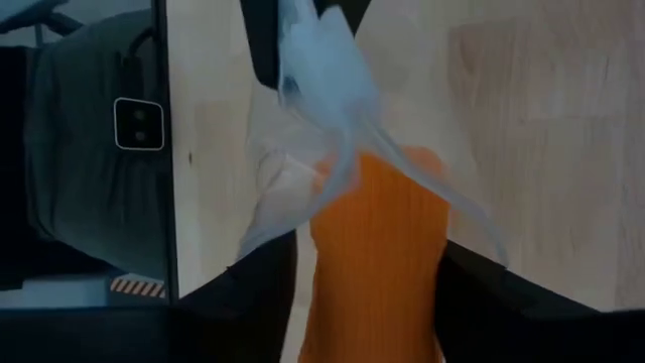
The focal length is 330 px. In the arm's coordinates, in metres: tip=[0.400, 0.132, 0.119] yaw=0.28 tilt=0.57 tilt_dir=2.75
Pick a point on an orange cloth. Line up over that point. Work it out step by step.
Orange cloth: at (375, 242)
Going straight down, the gripper lands at: (356, 238)
Error right in the picture ≈ 0.013 m
Error up in the picture ≈ 0.003 m
Picture right, in the arm's axes = (cos(yaw), sin(yaw)) = (cos(0.28), sin(0.28)) = (0.961, 0.276)
Picture up, in the arm's axes = (-sin(yaw), cos(yaw)) = (-0.276, 0.961)
Move = error right · picture right + error up · picture up = 0.013 · (0.961, 0.276) + 0.003 · (-0.276, 0.961) = (0.012, 0.006) m
Target = tip + move = (0.400, 0.132) + (0.012, 0.006) = (0.412, 0.138) m
Length of the move = √(0.012² + 0.006²) = 0.013 m
Lined up to begin with (within 0.02 m)? 0.013 < 0.02, so yes
